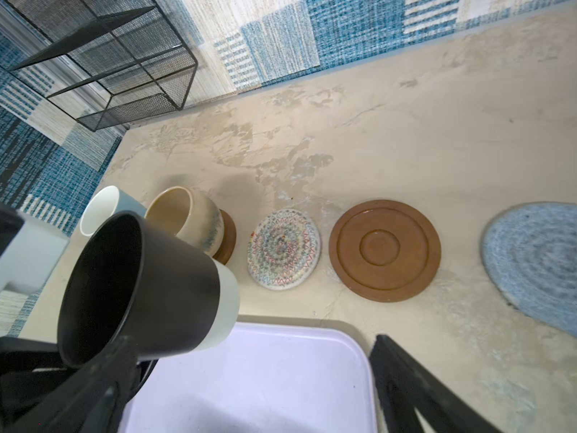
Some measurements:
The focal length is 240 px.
From the camera's view, which way should the gripper move to get away from the speckled white mug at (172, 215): right or left?
Right.
If this picture were projected onto a translucent screen, which side would the speckled white mug be on for someone watching from behind it: right or left?
Right.
